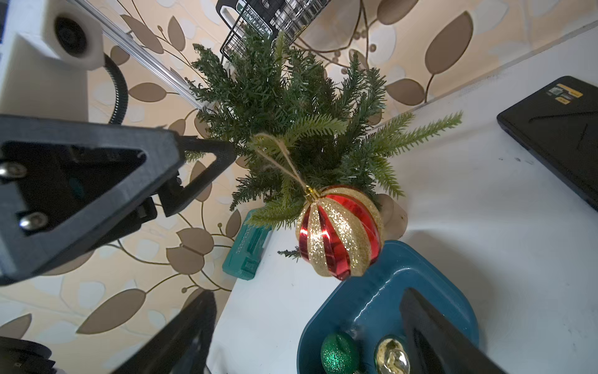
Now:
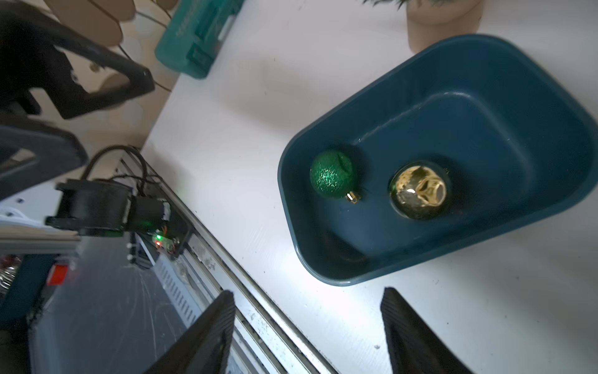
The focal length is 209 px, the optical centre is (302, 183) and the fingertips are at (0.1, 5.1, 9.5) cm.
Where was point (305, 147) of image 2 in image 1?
[316, 332]
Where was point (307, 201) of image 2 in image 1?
out of view
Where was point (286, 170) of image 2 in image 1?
[302, 357]
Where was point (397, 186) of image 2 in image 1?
[377, 359]
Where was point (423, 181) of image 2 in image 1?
[389, 354]
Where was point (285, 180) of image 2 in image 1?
[302, 366]
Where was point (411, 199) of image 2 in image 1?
[386, 373]
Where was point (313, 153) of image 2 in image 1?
[322, 337]
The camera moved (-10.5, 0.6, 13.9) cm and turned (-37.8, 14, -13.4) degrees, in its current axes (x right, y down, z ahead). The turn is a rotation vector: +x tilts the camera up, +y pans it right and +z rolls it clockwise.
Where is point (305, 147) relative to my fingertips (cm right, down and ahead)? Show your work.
In image 1: (316, 332)
Lens distortion: small
Without the rotation = (316, 332) rotated by (37.8, -14, 13.4) degrees = (251, 170)
Disparity in x = 251 - 305 = -54 px
Pixels from centre = 251 - 302 = -51 px
Depth = (focal length * move right - pixels from centre * move ahead) / disparity = (209 * (-10.5) - (-51) * 13.9) / (-54) = (-2194.5 - (-708.9)) / (-54) = -1485.6 / (-54) = 27.5 cm
Right of the camera ≈ 0.4 cm
Down from the camera ≈ -4.5 cm
Offset = (right, down, depth) - fingertips = (0.4, -4.5, 27.5) - (0.1, 5.1, 9.5) = (0.3, -9.6, 18.0) cm
Between the fingers? no
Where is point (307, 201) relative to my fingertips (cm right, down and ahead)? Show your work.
In image 1: out of view, so can't triangulate
Depth by eye ≈ 29.4 cm
Right of the camera ≈ 0.6 cm
Down from the camera ≈ 2.3 cm
Offset = (right, down, depth) - fingertips = (0.6, 2.3, 29.4) - (0.1, 5.1, 9.5) = (0.5, -2.8, 19.9) cm
Between the fingers? no
